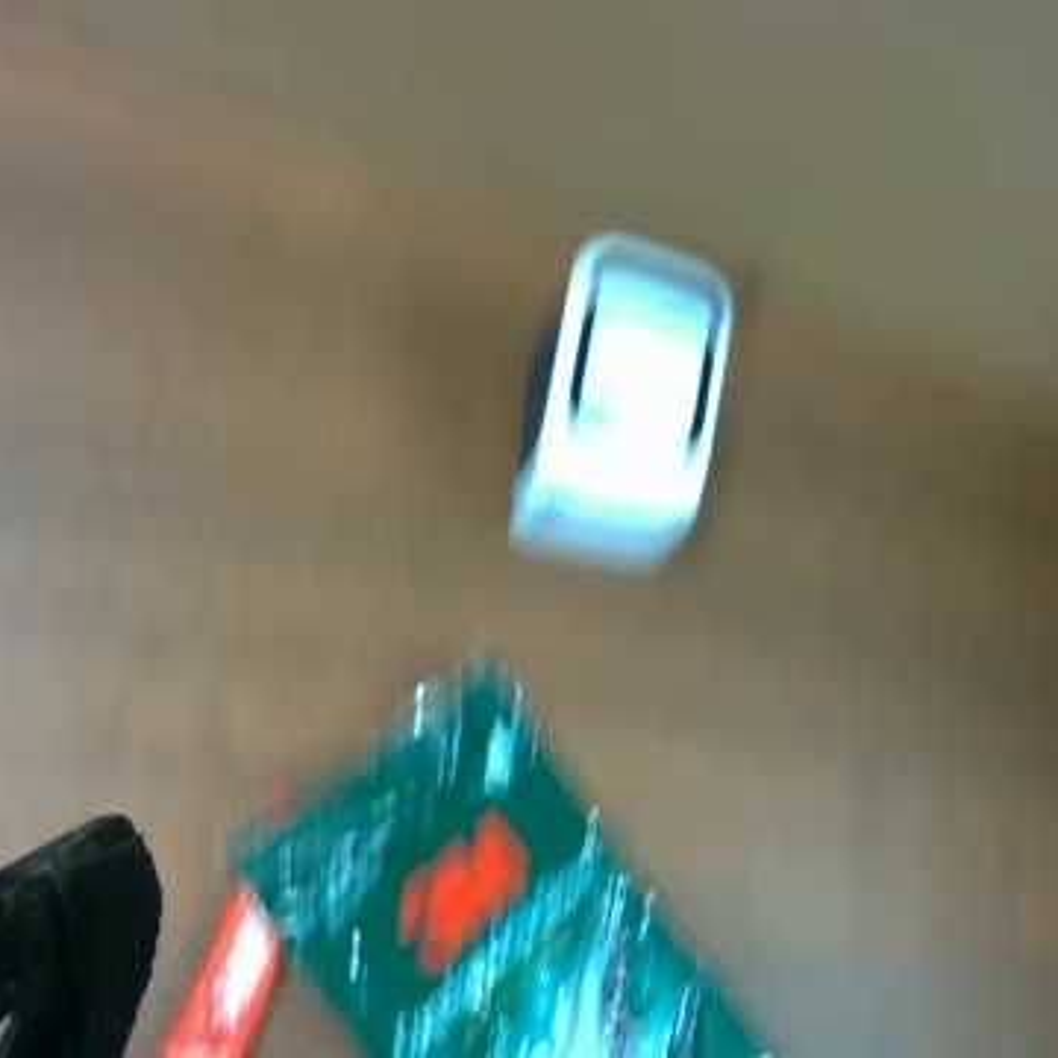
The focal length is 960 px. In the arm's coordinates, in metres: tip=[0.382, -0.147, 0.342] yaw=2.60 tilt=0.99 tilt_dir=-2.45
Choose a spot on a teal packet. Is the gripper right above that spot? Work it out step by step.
Teal packet: at (468, 921)
Where the gripper would land: (260, 958)
Offset right in the picture ≈ 0.081 m
Offset up in the picture ≈ 0.016 m
Picture right, in the arm's axes = (cos(yaw), sin(yaw)) = (cos(2.60), sin(2.60)) = (-0.857, 0.516)
Picture up, in the arm's axes = (-sin(yaw), cos(yaw)) = (-0.516, -0.857)
Move = offset right × picture right + offset up × picture up = 0.081 × (-0.857, 0.516) + 0.016 × (-0.516, -0.857) = (-0.078, 0.028) m
New position = tip + move = (0.382, -0.147) + (-0.078, 0.028) = (0.304, -0.119) m
Length of the move = √((-0.078)² + 0.028²) = 0.083 m
Lined up (within 0.02 m)? 0.083 ≥ 0.02, so no
